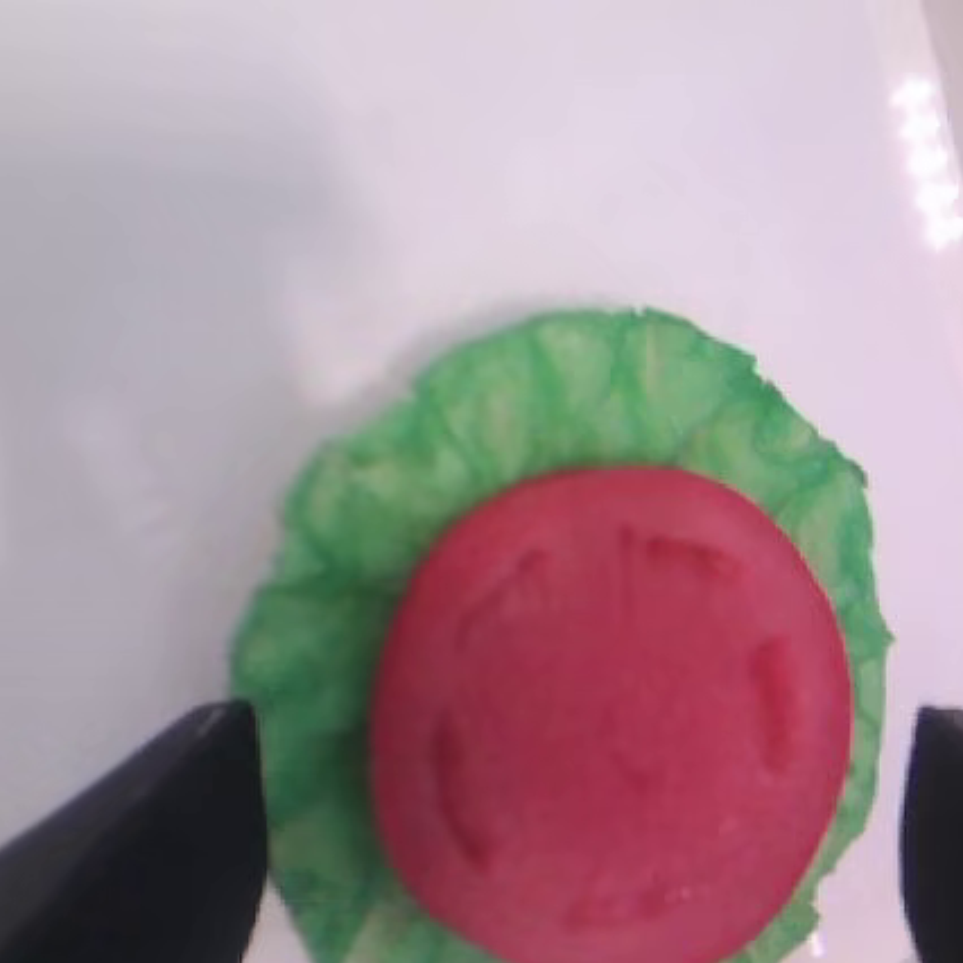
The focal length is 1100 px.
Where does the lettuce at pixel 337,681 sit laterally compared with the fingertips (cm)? 3.5cm to the left, roughly.
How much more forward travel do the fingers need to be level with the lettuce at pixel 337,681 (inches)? Roughly 1.4in.
